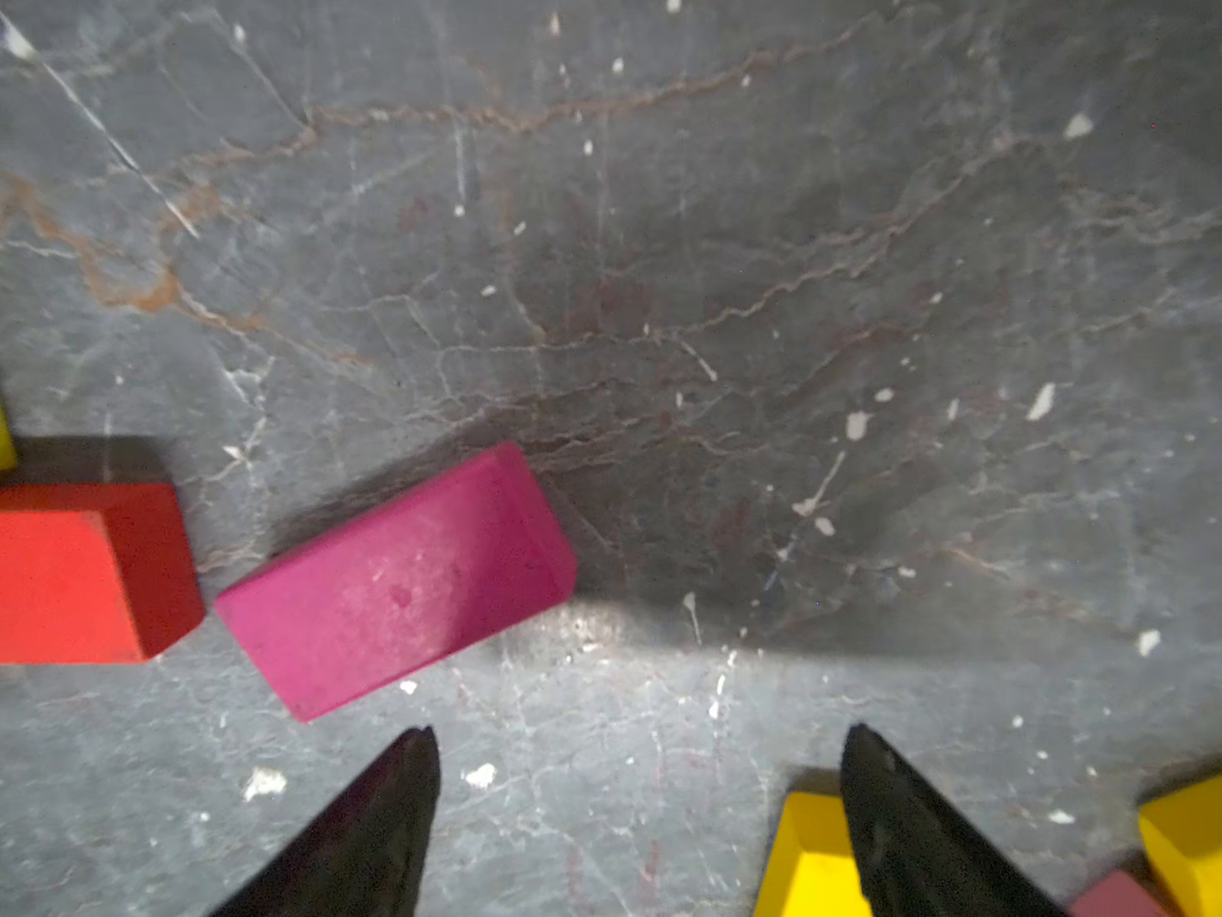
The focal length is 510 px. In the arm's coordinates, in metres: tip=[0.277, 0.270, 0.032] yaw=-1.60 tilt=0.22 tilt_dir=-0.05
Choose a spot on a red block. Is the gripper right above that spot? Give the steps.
Red block: at (65, 562)
Spot straight below the gripper: (654, 677)
Offset right in the picture ≈ -0.104 m
Offset up in the picture ≈ 0.033 m
Picture right, in the arm's axes = (cos(yaw), sin(yaw)) = (cos(-1.60), sin(-1.60)) = (-0.029, -1.000)
Picture up, in the arm's axes = (-sin(yaw), cos(yaw)) = (1.000, -0.029)
Move = offset right × picture right + offset up × picture up = -0.104 × (-0.029, -1.000) + 0.033 × (1.000, -0.029) = (0.036, 0.103) m
Target = tip + move = (0.277, 0.270) + (0.036, 0.103) = (0.313, 0.373) m
Length of the move = √(0.036² + 0.103²) = 0.109 m
Lined up (within 0.02 m)? 0.109 ≥ 0.02, so no
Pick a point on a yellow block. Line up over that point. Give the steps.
Yellow block: at (813, 886)
Spot straight below the gripper: (654, 677)
Offset right in the picture ≈ 0.035 m
Offset up in the picture ≈ -0.041 m
Picture right, in the arm's axes = (cos(yaw), sin(yaw)) = (cos(-1.60), sin(-1.60)) = (-0.029, -1.000)
Picture up, in the arm's axes = (-sin(yaw), cos(yaw)) = (1.000, -0.029)
Move = offset right × picture right + offset up × picture up = 0.035 × (-0.029, -1.000) + (-0.041) × (1.000, -0.029) = (-0.042, -0.034) m
Target = tip + move = (0.277, 0.270) + (-0.042, -0.034) = (0.235, 0.236) m
Length of the move = √((-0.042)² + (-0.034)²) = 0.054 m
Lined up before moving (within 0.02 m)? 0.054 ≥ 0.02, so no
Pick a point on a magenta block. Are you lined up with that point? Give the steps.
Magenta block: at (447, 565)
Spot straight below the gripper: (654, 677)
Offset right in the picture ≈ -0.037 m
Offset up in the picture ≈ 0.033 m
Picture right, in the arm's axes = (cos(yaw), sin(yaw)) = (cos(-1.60), sin(-1.60)) = (-0.029, -1.000)
Picture up, in the arm's axes = (-sin(yaw), cos(yaw)) = (1.000, -0.029)
Move = offset right × picture right + offset up × picture up = -0.037 × (-0.029, -1.000) + 0.033 × (1.000, -0.029) = (0.034, 0.036) m
Target = tip + move = (0.277, 0.270) + (0.034, 0.036) = (0.311, 0.306) m
Length of the move = √(0.034² + 0.036²) = 0.050 m
Lined up (within 0.02 m)? 0.050 ≥ 0.02, so no
